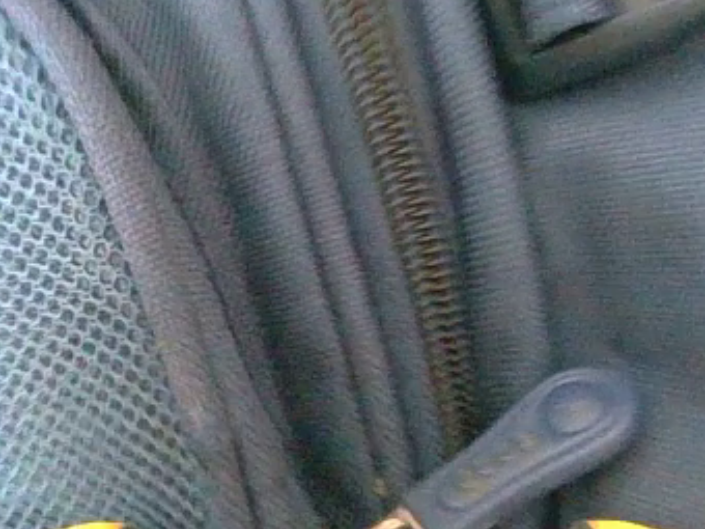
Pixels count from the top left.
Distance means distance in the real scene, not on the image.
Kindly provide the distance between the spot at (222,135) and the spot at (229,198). 8mm.
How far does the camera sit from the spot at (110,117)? 94mm.
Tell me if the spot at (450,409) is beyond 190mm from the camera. No.
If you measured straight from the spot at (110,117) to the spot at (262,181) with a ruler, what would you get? 21mm.
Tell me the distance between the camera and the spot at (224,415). 96mm.
